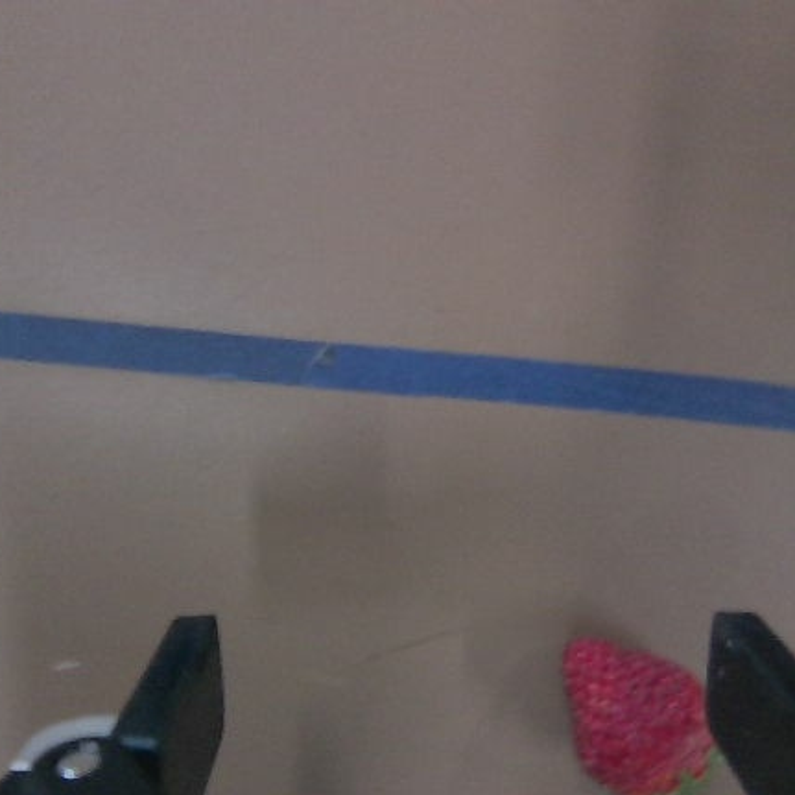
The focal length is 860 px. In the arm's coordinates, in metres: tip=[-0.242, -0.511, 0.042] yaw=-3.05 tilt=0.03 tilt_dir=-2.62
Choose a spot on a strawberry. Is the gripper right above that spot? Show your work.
Strawberry: pixel (639, 722)
Where the gripper would land: (449, 580)
Error right in the picture ≈ 0.037 m
Error up in the picture ≈ -0.022 m
Picture right, in the arm's axes = (cos(yaw), sin(yaw)) = (cos(-3.05), sin(-3.05)) = (-0.996, -0.091)
Picture up, in the arm's axes = (-sin(yaw), cos(yaw)) = (0.091, -0.996)
Move = error right * picture right + error up * picture up = 0.037 * (-0.996, -0.091) + (-0.022) * (0.091, -0.996) = (-0.039, 0.019) m
New position = tip + move = (-0.242, -0.511) + (-0.039, 0.019) = (-0.281, -0.492) m
Distance to move = sqrt((-0.039)^2 + 0.019^2) = 0.043 m
Lined up (within 0.02 m)? 0.043 >= 0.02, so no
